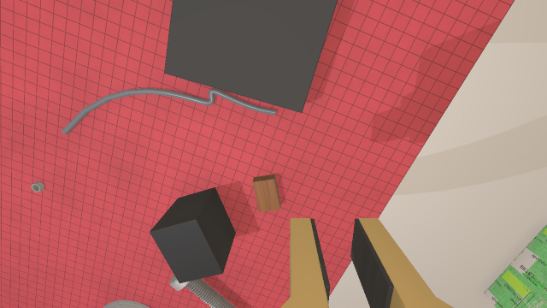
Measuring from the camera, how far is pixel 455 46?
19.9cm

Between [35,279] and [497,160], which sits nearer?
[35,279]

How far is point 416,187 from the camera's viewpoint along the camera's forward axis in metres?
1.045

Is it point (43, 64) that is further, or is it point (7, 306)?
point (7, 306)

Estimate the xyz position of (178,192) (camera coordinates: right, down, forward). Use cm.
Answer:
(-9.8, 4.0, 25.7)

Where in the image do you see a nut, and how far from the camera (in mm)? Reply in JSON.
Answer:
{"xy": [37, 187], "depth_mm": 258}

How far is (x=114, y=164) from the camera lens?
250 mm

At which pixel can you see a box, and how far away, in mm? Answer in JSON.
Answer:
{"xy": [249, 46], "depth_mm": 173}

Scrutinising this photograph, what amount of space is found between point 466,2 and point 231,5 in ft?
0.582

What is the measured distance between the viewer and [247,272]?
0.943ft

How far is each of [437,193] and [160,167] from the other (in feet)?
3.769

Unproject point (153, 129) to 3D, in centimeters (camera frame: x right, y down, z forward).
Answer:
(-11.5, -2.3, 23.6)

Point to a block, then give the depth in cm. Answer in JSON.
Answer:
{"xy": [266, 193], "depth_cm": 23.9}

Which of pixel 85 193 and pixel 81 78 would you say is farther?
pixel 85 193

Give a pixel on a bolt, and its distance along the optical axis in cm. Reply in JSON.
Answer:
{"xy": [202, 293], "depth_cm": 27.4}

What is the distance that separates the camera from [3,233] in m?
0.288

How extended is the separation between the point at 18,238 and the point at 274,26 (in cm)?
37.3

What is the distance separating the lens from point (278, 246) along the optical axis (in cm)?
27.3

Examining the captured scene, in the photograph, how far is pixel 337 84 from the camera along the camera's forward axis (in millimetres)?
213

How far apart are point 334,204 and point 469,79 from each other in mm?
970

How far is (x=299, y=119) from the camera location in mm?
225
